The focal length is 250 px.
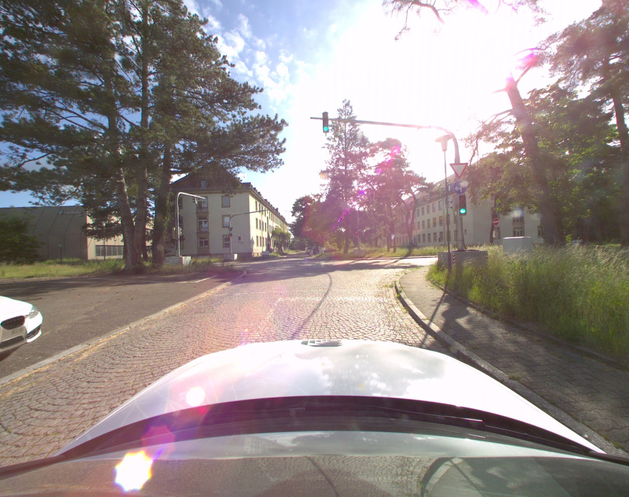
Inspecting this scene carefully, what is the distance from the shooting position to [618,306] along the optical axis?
130 inches

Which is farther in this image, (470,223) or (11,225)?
(470,223)

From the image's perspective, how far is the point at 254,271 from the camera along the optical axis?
18017mm

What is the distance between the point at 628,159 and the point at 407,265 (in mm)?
12377

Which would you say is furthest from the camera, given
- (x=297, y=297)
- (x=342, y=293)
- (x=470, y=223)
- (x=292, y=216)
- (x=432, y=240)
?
(x=432, y=240)

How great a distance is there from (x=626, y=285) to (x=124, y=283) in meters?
15.8

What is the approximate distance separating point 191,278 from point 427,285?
12003mm

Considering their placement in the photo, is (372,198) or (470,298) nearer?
(470,298)

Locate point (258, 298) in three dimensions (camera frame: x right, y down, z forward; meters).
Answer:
(-1.74, 1.54, 7.85)

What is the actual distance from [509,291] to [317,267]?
47.9 feet

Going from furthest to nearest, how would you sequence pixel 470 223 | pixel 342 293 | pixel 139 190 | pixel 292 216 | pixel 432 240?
pixel 432 240 > pixel 292 216 > pixel 470 223 > pixel 139 190 > pixel 342 293

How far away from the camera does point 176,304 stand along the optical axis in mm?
7455

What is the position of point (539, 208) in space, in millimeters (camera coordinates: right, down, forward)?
(12251, -2167, 13269)

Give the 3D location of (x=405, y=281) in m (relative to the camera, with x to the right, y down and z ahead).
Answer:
(3.71, 1.32, 10.03)

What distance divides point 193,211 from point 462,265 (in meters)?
44.6

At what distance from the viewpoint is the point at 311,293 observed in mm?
8241

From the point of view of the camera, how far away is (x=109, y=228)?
3631 cm

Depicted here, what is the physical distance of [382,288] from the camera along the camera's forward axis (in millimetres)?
9126

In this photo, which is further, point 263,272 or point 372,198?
point 372,198

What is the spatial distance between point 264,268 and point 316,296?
42.8ft

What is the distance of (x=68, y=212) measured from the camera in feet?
143

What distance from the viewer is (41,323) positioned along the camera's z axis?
4255 millimetres

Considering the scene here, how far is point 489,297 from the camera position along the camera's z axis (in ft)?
17.3
